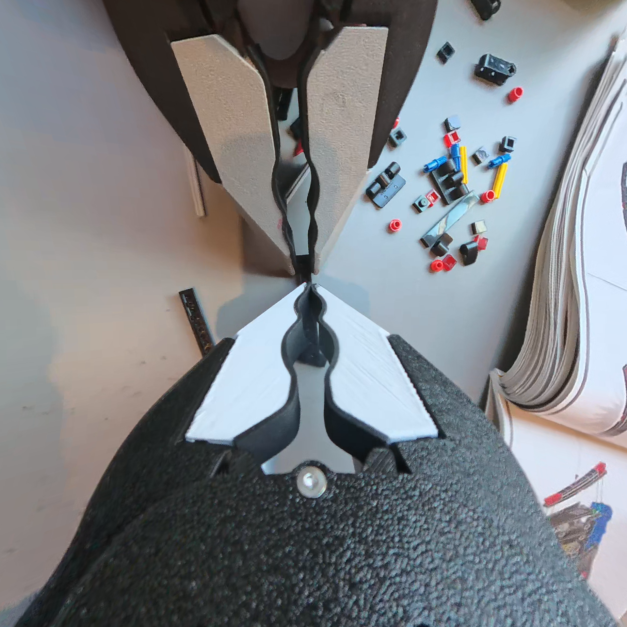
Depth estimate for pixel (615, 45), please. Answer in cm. 18.4 cm
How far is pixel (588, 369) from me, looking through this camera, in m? 0.138 m
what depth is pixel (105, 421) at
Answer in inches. 5.9 in
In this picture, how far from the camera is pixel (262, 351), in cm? 9.0 cm
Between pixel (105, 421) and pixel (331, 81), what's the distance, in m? 0.195 m
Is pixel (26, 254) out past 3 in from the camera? yes
